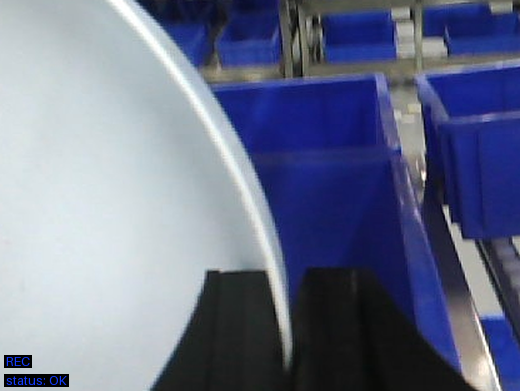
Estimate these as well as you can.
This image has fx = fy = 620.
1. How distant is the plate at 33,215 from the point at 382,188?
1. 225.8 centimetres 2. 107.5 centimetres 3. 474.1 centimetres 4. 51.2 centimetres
4. 51.2 centimetres
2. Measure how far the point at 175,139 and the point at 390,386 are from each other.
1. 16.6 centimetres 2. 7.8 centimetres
2. 7.8 centimetres
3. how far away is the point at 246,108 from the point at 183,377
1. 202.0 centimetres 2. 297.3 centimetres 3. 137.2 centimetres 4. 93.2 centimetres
4. 93.2 centimetres
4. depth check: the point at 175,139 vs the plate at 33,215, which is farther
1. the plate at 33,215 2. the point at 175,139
1. the plate at 33,215
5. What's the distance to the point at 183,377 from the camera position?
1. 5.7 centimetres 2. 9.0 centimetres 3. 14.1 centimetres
2. 9.0 centimetres
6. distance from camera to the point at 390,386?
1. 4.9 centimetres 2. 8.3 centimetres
2. 8.3 centimetres
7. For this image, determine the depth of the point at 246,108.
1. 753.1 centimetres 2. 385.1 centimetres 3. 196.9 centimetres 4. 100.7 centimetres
4. 100.7 centimetres
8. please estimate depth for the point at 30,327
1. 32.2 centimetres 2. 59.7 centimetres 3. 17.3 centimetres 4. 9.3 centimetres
3. 17.3 centimetres
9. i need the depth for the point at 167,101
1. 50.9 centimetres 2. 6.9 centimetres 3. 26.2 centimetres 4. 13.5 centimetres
4. 13.5 centimetres
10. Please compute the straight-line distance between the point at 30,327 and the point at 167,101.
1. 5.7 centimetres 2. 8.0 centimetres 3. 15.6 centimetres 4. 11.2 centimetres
2. 8.0 centimetres
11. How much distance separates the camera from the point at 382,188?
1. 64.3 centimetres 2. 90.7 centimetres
1. 64.3 centimetres
